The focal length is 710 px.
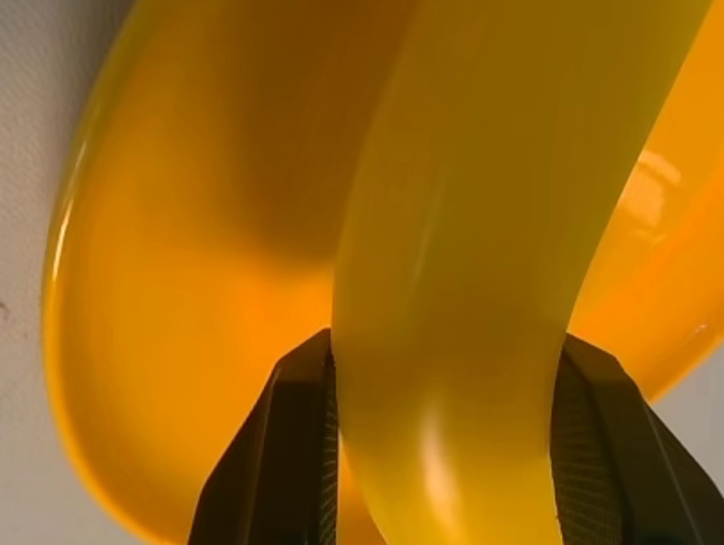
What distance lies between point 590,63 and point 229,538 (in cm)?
7.2

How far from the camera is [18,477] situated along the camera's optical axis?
0.149 metres

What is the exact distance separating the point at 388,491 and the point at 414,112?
61mm

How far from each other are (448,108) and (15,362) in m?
0.094

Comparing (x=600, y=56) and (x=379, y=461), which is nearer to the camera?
(x=600, y=56)

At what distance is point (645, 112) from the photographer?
93 mm

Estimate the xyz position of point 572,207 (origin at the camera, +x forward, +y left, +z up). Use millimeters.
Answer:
(95, -28, 9)

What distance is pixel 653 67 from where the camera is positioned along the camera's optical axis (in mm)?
90

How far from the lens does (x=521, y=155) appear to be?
0.091 m

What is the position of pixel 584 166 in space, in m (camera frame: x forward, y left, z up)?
(0.093, -0.029, 0.014)

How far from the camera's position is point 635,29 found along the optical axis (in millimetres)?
87

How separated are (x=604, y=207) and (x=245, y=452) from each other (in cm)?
5.9

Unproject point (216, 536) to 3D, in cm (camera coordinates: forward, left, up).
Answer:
(8.2, 1.7, -3.1)

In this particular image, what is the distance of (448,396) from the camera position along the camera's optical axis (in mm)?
104

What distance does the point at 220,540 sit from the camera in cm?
8.2

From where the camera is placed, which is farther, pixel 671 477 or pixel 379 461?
pixel 379 461

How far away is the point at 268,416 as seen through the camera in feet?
0.332

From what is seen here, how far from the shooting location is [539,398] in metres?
0.106

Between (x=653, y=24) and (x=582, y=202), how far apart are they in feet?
0.077
